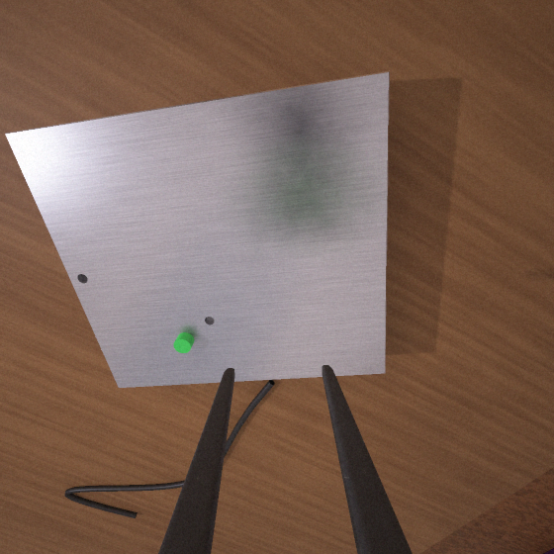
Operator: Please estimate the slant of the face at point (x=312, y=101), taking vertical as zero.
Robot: ~90°.
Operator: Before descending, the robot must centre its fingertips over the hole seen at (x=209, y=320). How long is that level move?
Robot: ~5.3 centimeters.
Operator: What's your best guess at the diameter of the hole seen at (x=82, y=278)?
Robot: ~0.6 centimeters.
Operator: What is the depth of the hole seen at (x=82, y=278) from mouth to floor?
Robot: ~0.3 centimeters.
